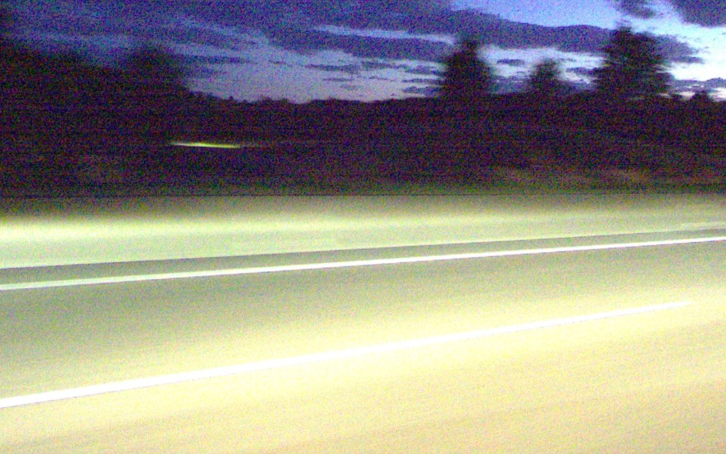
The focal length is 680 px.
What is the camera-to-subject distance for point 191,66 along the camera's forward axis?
52519 millimetres

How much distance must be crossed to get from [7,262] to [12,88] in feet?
115

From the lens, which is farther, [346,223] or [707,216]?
[707,216]

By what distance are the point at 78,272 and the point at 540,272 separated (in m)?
5.77

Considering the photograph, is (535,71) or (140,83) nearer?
(140,83)

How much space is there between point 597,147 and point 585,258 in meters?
45.7

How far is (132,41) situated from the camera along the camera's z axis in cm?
5160

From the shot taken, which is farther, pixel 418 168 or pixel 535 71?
pixel 535 71

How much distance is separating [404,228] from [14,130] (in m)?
32.3

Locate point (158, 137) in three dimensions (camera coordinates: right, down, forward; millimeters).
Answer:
(-16425, -6899, 53725)

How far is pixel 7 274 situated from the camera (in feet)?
25.5

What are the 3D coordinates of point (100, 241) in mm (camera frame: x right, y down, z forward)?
(-3429, 173, 8870)

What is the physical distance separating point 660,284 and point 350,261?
13.0 ft

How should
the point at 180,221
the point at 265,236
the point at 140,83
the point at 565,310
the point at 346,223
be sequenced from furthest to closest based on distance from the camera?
1. the point at 140,83
2. the point at 346,223
3. the point at 265,236
4. the point at 180,221
5. the point at 565,310

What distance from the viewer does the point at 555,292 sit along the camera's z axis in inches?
304

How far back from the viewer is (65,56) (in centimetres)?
4554

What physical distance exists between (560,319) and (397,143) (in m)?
37.0

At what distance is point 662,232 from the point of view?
47.7 ft

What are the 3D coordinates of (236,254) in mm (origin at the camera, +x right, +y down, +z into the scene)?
(-1803, 368, 9693)

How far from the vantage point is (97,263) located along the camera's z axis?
8.80 meters

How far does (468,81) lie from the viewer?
50.2 meters

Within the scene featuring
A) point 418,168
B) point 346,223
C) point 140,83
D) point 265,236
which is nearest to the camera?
point 265,236

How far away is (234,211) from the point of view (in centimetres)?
987
